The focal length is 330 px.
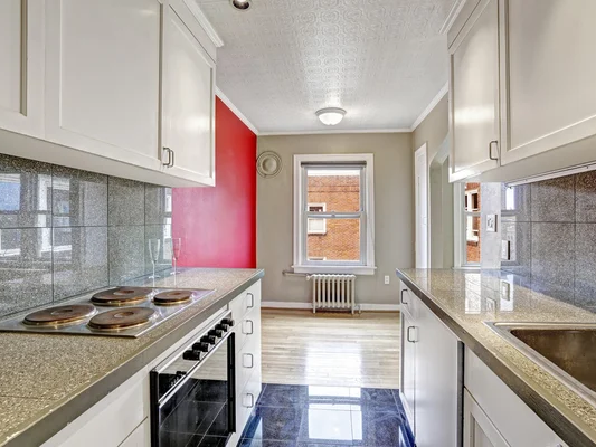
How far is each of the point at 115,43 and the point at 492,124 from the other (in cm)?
152

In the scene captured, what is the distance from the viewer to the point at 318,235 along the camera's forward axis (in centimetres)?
456

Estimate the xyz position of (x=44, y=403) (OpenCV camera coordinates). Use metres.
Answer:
(-0.46, 0.33, 0.62)

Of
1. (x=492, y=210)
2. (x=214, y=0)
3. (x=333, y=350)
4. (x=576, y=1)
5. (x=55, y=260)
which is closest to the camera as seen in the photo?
(x=576, y=1)

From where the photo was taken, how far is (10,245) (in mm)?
1175

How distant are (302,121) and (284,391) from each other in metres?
2.89

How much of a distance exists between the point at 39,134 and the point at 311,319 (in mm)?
3540

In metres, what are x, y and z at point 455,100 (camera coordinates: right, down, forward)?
(0.89, -0.70, 1.86)

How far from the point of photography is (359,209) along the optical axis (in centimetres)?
447

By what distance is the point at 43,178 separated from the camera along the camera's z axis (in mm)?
1309

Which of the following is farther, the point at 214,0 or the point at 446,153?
the point at 446,153

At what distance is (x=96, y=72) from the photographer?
3.71 feet

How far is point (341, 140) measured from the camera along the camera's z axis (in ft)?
14.5

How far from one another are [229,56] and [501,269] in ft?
7.51

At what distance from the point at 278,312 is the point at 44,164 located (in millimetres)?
3401

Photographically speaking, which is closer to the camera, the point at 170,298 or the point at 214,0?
the point at 170,298

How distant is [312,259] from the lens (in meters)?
4.56

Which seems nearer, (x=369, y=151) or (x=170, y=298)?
(x=170, y=298)

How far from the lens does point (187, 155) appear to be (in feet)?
5.91

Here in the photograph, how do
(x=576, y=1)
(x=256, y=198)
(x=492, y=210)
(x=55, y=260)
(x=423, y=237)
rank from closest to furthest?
(x=576, y=1) → (x=55, y=260) → (x=492, y=210) → (x=423, y=237) → (x=256, y=198)

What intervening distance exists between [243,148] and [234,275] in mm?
2293

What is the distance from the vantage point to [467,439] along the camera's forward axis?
3.41 ft

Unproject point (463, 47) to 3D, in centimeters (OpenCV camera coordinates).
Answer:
(87, -93, 173)
